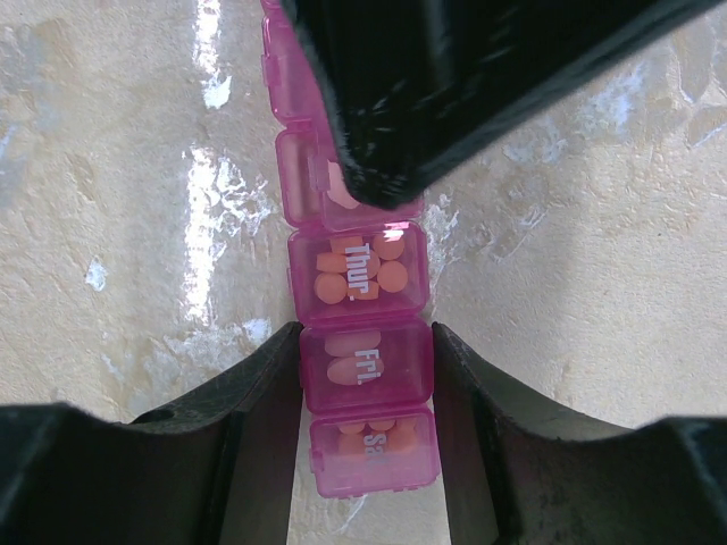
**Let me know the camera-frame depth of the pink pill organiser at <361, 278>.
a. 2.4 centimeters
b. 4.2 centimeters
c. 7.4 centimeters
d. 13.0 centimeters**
d

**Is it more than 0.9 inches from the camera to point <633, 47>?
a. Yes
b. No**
a

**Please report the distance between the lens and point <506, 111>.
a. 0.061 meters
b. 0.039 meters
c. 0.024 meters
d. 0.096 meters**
a

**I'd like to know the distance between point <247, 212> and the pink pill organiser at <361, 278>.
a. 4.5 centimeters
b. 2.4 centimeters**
a

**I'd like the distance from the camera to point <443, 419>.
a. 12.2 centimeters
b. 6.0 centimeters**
a

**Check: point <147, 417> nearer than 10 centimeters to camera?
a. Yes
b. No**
a

